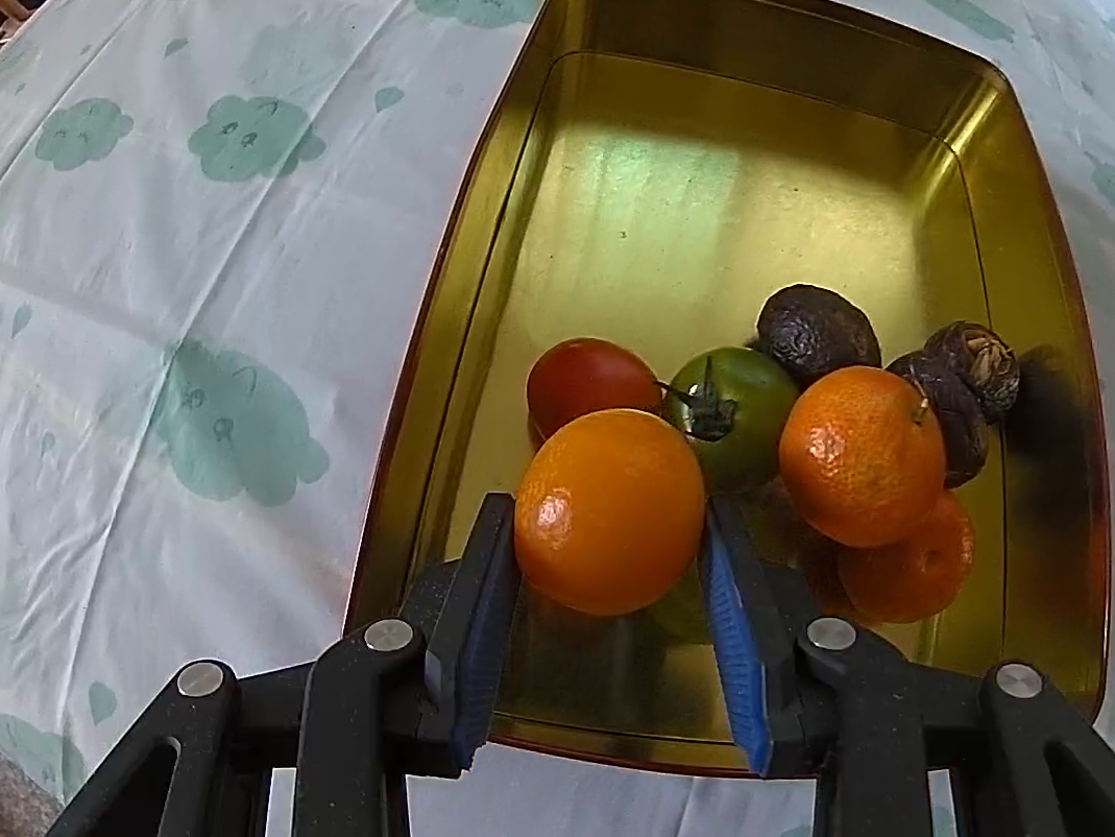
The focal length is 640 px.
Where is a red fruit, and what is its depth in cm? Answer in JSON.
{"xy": [583, 376], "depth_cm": 15.4}
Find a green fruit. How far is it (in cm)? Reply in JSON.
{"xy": [728, 399], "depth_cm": 14.8}
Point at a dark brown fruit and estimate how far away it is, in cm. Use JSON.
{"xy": [971, 348], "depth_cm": 17.6}
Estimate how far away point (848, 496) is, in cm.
12.2
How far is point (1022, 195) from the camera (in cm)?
18.9
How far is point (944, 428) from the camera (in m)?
0.147
